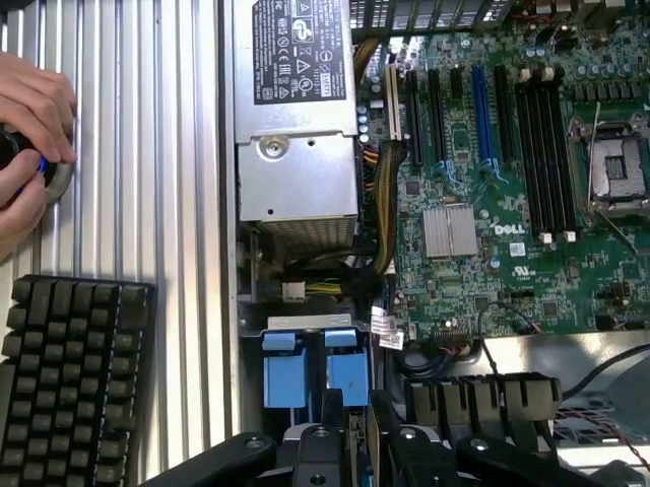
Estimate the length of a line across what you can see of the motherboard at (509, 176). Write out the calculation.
Physical span: about 26.0 cm
Opposite edges: (501, 29), (518, 310)
Span in pixels = sqrt((518 - 501)^2 + (310 - 29)^2) = 282 px
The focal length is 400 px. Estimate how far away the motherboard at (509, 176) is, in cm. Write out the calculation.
Distance = focal length * physical span / span in pixels = 400 * 26.0 / 282 = 36.9 cm
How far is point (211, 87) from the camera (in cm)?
40.0
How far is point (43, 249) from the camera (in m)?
0.382
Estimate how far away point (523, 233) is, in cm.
34.7
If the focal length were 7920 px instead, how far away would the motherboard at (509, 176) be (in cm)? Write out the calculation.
Distance = focal length * physical span / span in pixels = 7920 * 26.0 / 282 = 730.2 cm
